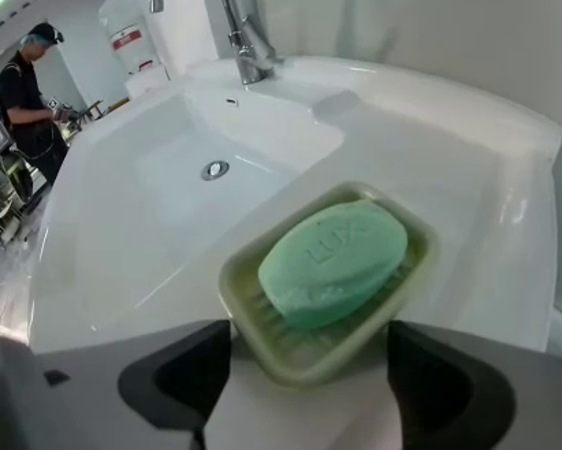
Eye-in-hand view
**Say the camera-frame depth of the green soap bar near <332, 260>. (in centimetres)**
10 cm from the camera.

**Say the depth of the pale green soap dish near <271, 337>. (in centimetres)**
10 cm from the camera.

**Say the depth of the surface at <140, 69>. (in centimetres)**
109 cm from the camera.

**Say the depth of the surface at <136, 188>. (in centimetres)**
50 cm from the camera.

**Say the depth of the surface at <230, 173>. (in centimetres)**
44 cm from the camera.

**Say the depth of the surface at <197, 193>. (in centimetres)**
43 cm from the camera.

